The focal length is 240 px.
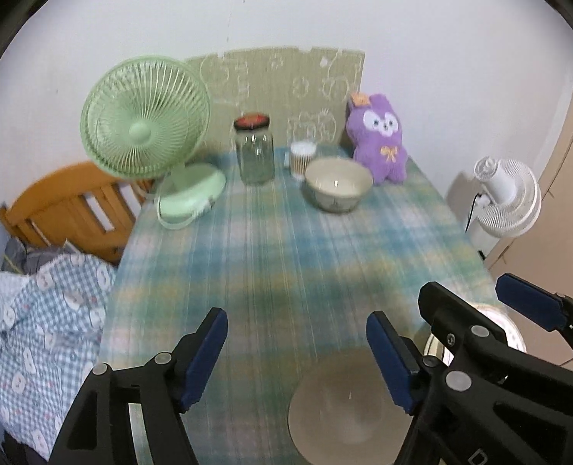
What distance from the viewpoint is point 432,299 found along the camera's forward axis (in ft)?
0.290

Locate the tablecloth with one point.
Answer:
[285, 250]

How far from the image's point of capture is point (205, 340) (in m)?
0.084

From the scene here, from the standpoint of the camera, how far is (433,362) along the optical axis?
5.9 centimetres

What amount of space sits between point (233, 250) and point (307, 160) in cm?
23.8

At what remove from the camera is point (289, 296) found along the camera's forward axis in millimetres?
327

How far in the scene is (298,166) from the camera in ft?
1.583

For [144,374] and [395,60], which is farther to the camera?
[395,60]

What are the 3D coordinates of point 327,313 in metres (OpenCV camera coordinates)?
(0.056, 0.110, 0.307)

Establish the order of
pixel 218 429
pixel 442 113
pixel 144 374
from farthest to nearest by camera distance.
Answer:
1. pixel 442 113
2. pixel 218 429
3. pixel 144 374

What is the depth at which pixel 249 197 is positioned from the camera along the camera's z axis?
0.477 m

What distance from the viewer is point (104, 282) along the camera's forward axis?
0.613 meters

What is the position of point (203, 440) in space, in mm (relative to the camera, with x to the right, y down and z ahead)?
(-105, 247, 188)

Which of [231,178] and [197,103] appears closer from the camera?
[197,103]

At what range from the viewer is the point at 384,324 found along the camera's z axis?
9.1cm

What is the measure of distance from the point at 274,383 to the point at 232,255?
21.0cm

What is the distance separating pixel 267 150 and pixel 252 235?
0.567 feet

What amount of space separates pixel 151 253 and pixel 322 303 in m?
0.316
